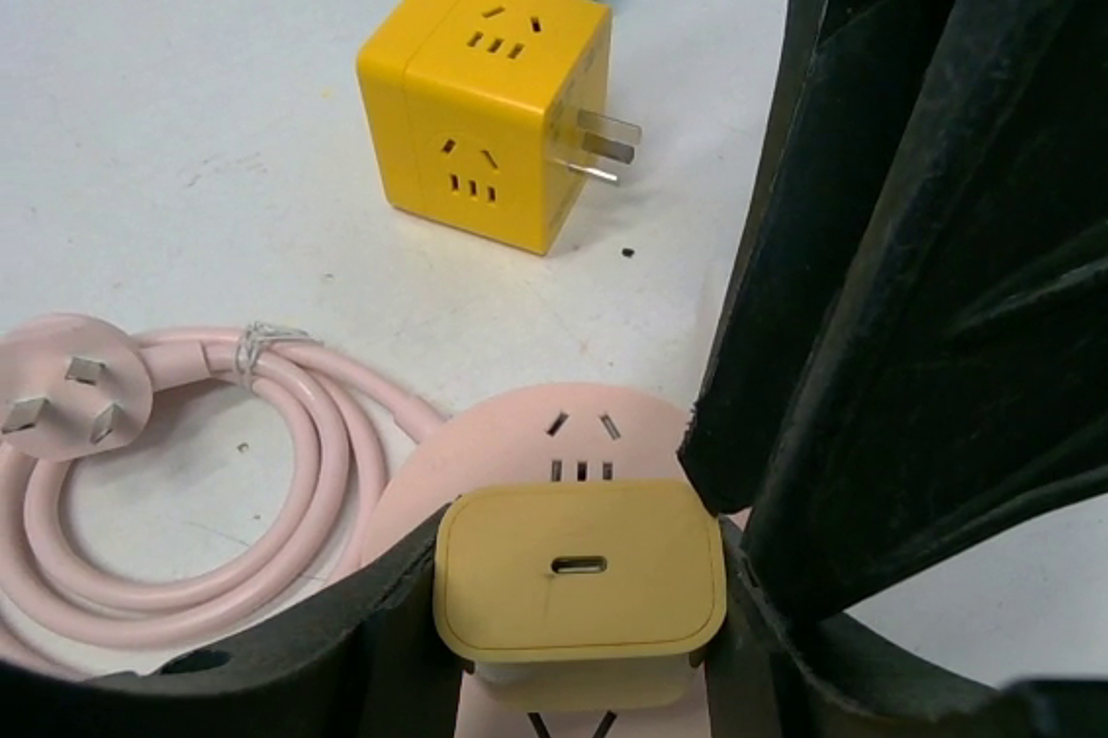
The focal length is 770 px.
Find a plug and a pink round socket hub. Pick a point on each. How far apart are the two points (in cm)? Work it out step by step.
Plug: pixel (482, 77), depth ≈ 21.5 cm
Pink round socket hub: pixel (560, 435), depth ≈ 19.5 cm
Offset across the image ≈ 10.4 cm
Depth offset = 21.5 - 19.5 = 2.0 cm
Total distance = √(offset across the image² + depth offset²) = √(10.4² + 2.0²) = 10.6 cm
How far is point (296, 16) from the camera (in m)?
0.31
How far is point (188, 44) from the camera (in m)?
0.30
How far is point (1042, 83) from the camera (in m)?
0.07
